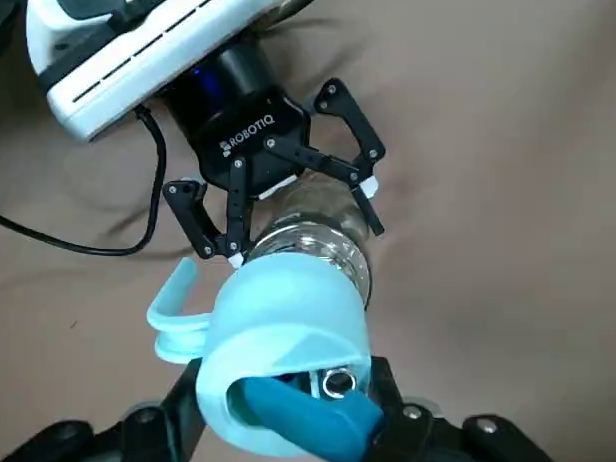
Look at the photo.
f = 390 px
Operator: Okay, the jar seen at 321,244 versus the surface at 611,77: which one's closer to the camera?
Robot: jar seen at 321,244
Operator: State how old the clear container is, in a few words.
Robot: Can't tell from the photo.
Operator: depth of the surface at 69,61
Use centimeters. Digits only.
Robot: 17.8
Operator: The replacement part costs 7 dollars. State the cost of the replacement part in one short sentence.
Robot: The replacement part costs 7 dollars.
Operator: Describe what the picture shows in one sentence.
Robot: A black robotic gripper on a white arm holds a clear container with a light-blue top, while black gripper fingers reach in from the bottom edge over a brownish surface.
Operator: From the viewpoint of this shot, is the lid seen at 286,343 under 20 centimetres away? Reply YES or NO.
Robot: YES
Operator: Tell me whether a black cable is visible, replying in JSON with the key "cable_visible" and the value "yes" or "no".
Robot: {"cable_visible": "yes"}
